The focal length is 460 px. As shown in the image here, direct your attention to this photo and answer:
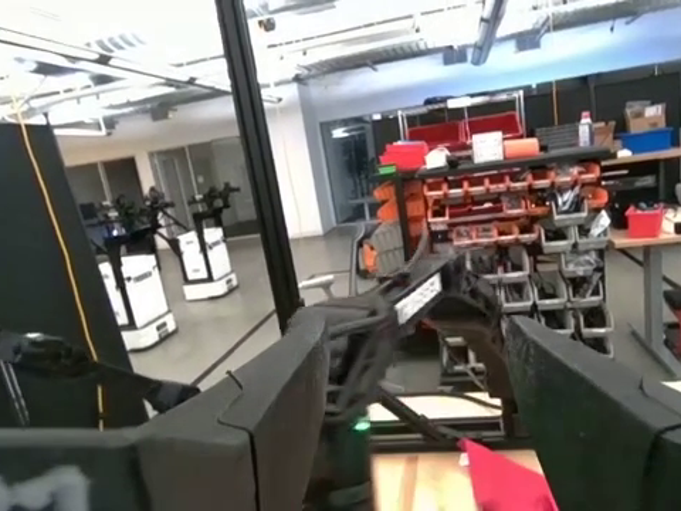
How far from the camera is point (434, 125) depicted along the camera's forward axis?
4.34 m

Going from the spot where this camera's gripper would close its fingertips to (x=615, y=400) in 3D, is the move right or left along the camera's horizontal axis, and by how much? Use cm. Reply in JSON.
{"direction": "right", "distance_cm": 2.1}

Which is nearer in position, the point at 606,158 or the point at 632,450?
the point at 632,450

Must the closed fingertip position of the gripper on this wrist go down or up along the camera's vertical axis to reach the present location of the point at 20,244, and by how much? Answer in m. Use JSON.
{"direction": "up", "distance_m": 0.070}

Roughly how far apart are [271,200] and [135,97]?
5330 millimetres

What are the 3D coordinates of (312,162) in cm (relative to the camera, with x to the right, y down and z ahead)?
(-32.5, -112.6, 559.7)

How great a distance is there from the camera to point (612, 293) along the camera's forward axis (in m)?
3.41

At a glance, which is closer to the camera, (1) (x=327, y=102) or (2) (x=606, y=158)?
(2) (x=606, y=158)

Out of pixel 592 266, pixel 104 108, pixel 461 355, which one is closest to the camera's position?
pixel 592 266

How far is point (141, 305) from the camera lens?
3944mm

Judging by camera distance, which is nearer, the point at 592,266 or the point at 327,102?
the point at 592,266

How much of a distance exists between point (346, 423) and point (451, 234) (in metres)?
2.22

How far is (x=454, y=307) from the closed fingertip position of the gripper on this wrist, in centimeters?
43.7

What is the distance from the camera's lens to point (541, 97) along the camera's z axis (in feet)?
15.70

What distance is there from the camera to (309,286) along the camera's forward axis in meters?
2.67

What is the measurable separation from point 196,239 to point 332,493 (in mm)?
5148

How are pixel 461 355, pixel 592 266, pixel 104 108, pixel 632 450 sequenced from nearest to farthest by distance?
pixel 632 450 → pixel 592 266 → pixel 461 355 → pixel 104 108

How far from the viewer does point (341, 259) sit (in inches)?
179.54

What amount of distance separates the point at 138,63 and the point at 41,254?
3.15 metres

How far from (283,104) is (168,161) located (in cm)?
151.1

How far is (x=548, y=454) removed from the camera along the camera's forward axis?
0.269 ft

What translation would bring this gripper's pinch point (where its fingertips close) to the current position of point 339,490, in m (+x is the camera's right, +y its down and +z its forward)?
(-0.018, 0.147, 0.214)

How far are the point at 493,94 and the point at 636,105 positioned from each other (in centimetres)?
142.9

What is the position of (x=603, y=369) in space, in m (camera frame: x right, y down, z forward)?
(0.044, 0.019, 0.072)

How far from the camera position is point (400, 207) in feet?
9.06

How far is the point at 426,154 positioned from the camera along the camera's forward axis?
273.7 cm

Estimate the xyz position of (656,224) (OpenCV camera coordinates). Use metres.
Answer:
(1.510, -0.146, 2.076)
